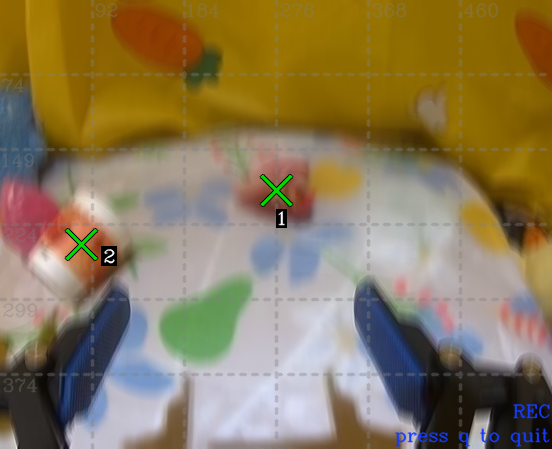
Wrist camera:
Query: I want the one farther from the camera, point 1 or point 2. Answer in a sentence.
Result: Point 1 is more distant.
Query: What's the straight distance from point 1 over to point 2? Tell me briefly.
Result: Best guess: 17.9 cm.
